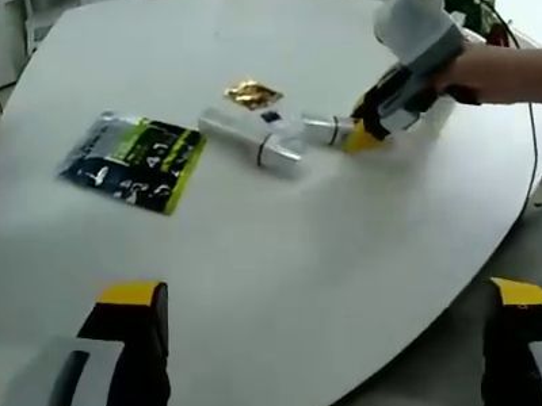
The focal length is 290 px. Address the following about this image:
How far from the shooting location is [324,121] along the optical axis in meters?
0.324

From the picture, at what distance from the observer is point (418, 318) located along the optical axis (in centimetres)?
20.5

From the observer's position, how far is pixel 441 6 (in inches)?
6.38

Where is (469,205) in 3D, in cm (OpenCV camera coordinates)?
(24.0, 1.1, 29.2)

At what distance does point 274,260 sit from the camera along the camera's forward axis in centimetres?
23.5

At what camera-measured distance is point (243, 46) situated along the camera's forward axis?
50.3 centimetres

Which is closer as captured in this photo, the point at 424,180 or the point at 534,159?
the point at 424,180

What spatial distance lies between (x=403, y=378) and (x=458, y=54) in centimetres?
28.3

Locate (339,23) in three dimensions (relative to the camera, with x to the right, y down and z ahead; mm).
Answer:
(186, -525, 709)

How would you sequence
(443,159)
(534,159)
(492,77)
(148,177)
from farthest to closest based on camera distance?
1. (534,159)
2. (443,159)
3. (148,177)
4. (492,77)

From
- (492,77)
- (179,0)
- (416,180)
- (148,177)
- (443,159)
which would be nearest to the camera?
(492,77)

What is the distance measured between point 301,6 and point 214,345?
0.984m

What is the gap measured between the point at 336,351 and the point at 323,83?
0.396 meters

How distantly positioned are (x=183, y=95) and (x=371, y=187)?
0.279m

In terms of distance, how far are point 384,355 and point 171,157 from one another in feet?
0.884

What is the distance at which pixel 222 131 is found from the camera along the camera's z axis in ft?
0.971

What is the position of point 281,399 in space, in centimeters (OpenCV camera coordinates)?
(-0.1, 13.7, 16.5)

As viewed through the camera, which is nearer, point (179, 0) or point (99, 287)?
point (99, 287)

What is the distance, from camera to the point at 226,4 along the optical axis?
0.711m

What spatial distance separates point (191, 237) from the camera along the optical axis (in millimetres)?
240

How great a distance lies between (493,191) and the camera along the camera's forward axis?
0.311 metres

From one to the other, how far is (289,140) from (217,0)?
72.5 centimetres

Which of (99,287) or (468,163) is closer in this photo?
(99,287)
